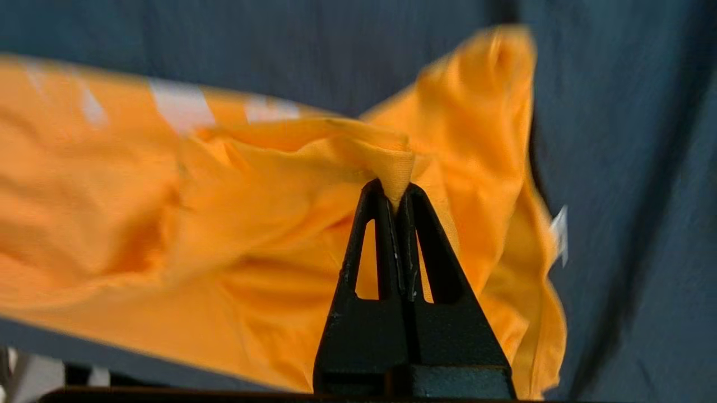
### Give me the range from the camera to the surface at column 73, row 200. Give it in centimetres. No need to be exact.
About 18 centimetres.

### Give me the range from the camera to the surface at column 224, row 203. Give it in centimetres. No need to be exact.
About 17 centimetres.

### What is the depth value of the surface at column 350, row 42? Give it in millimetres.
About 179 millimetres.

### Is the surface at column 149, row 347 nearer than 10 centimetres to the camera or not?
Nope.

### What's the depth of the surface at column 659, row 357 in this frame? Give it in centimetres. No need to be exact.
About 21 centimetres.

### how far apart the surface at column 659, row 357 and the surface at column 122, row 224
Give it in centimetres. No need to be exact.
About 31 centimetres.

